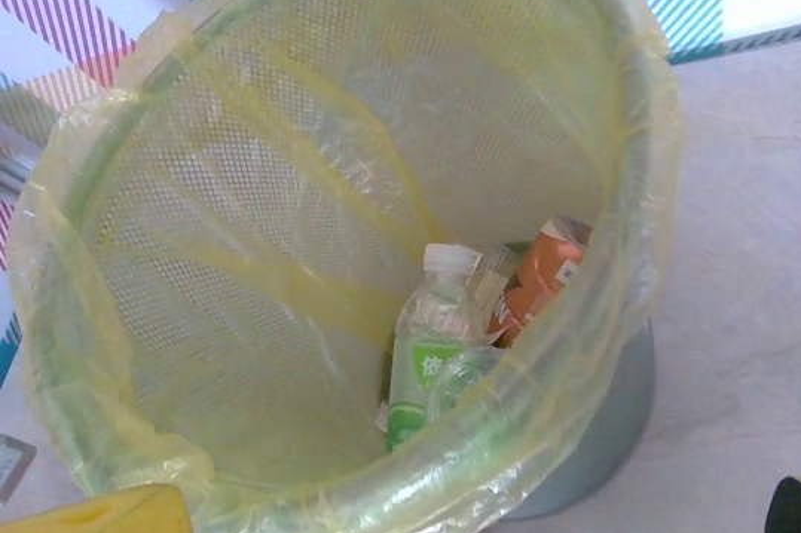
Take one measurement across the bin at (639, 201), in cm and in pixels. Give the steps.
Real size ≈ 24.0 cm
Opposite edges: (58, 449), (665, 45)
Size in the image = √((665 − 58)² + (449 − 45)²) = 729 px
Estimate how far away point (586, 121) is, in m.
0.31
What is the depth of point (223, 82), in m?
0.30
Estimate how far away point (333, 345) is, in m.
0.41
